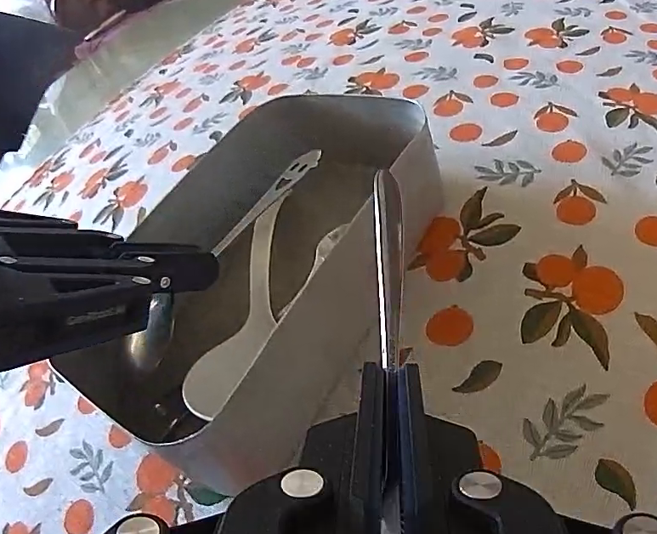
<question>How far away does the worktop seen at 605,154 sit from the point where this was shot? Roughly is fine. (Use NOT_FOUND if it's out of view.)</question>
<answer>0.26 m</answer>
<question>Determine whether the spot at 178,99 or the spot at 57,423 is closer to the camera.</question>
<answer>The spot at 57,423</answer>
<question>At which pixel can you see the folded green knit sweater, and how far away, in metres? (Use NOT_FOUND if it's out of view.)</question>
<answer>NOT_FOUND</answer>
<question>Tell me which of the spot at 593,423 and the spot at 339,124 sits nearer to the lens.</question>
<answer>The spot at 593,423</answer>
